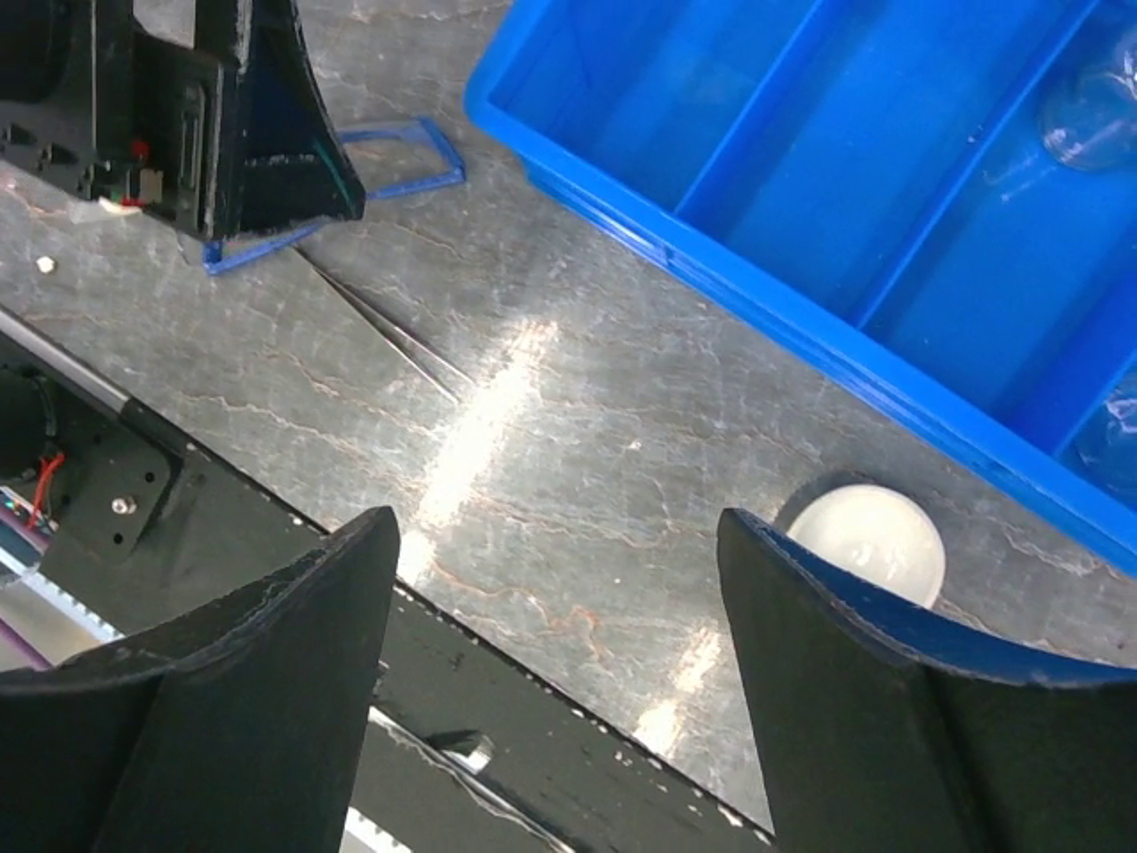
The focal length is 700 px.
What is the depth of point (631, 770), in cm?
33.8
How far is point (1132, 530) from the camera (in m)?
0.22
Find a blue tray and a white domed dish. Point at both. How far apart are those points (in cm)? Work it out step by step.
Blue tray: pixel (835, 164), depth ≈ 31.3 cm
White domed dish: pixel (871, 532), depth ≈ 30.0 cm
Offset in the image plane ≈ 16.5 cm
Depth offset = 31.3 - 30.0 = 1.3 cm
Distance = sqrt(offset in the image plane^2 + depth offset^2) = sqrt(16.5^2 + 1.3^2) = 16.6 cm
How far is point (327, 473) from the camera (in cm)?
36.7
